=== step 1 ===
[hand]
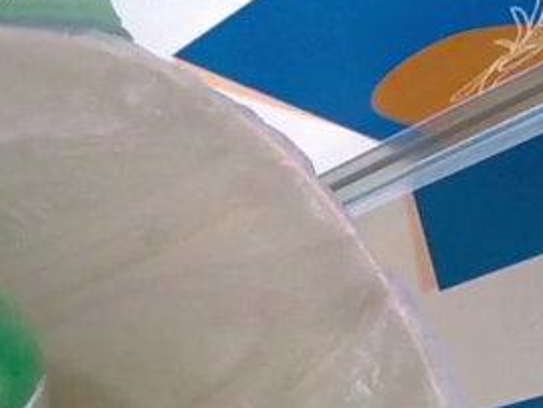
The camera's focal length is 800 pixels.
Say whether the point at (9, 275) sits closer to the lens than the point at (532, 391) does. Yes
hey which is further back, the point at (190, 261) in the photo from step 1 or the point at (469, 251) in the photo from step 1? The point at (469, 251) in the photo from step 1
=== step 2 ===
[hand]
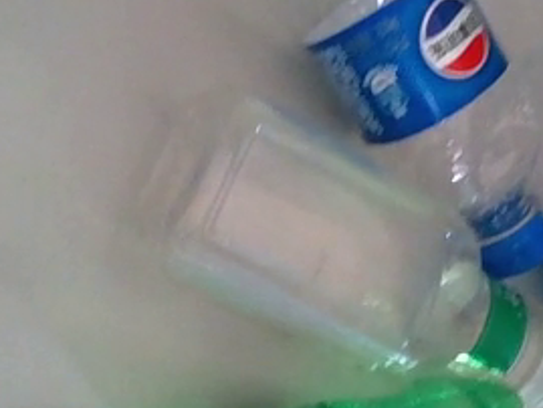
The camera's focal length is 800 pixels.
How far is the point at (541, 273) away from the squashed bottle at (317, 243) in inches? 4.6 inches
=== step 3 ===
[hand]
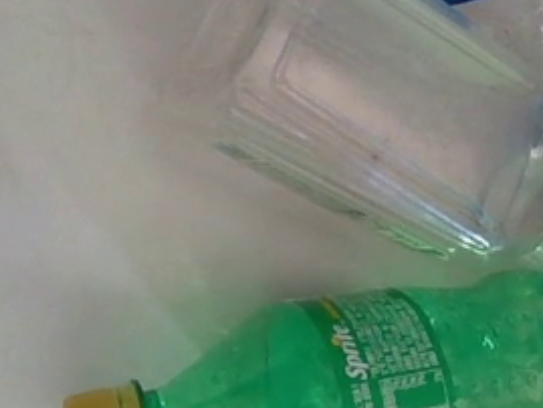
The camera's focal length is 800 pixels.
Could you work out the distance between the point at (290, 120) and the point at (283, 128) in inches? 0.1 inches
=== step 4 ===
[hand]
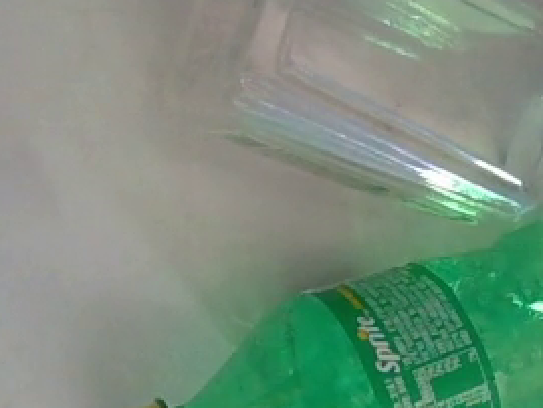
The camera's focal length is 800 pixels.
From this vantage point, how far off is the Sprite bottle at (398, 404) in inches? 7.0 inches
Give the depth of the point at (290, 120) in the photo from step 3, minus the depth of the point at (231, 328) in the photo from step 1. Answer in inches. -5.0 inches
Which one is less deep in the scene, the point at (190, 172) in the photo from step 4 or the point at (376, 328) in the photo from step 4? The point at (376, 328) in the photo from step 4
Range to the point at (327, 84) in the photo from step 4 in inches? 6.9 inches
